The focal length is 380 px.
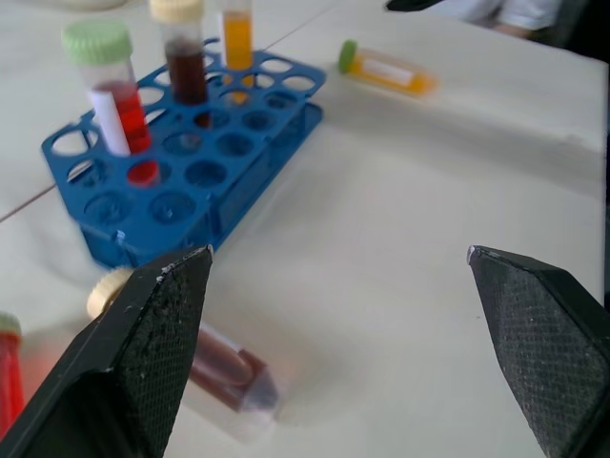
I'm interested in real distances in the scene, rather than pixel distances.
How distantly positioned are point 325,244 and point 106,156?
16.0 cm

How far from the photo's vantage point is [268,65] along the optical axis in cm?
42.7

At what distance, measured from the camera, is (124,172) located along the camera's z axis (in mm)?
239

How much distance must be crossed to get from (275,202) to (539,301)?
0.800 ft

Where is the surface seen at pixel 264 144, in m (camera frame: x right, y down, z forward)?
(-0.029, -0.061, 0.269)

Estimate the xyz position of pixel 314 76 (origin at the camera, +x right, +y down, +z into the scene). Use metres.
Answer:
(0.008, -0.139, 0.341)

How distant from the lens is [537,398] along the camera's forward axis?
72 millimetres

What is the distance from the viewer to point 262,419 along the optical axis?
0.196m

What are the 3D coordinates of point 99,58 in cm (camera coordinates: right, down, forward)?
(-11.1, -9.2, 20.0)

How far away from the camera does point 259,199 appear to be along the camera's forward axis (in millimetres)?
304

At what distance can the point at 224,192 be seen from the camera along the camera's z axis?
239 millimetres

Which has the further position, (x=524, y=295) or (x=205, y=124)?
(x=205, y=124)

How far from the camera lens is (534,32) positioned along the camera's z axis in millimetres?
866

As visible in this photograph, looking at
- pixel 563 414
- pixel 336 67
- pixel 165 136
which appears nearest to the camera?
pixel 563 414

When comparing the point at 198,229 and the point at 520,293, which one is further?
the point at 198,229

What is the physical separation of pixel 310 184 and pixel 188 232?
5.17 inches

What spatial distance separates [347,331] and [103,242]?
158mm

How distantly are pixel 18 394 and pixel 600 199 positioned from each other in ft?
1.501

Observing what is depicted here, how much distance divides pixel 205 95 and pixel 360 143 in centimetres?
15.1

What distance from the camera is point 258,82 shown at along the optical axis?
0.347 m

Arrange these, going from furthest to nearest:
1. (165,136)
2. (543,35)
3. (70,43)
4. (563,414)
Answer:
(543,35) > (165,136) > (70,43) > (563,414)

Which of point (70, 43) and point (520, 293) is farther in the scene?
point (70, 43)

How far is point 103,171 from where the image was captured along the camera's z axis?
24.7 centimetres
